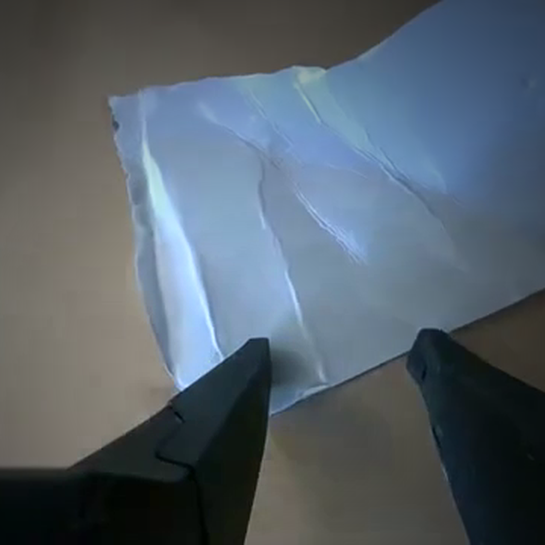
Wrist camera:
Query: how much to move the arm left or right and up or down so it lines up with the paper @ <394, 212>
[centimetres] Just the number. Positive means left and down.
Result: (-1.1, -3.1)
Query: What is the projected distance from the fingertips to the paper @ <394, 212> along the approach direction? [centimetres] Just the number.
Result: 1.1
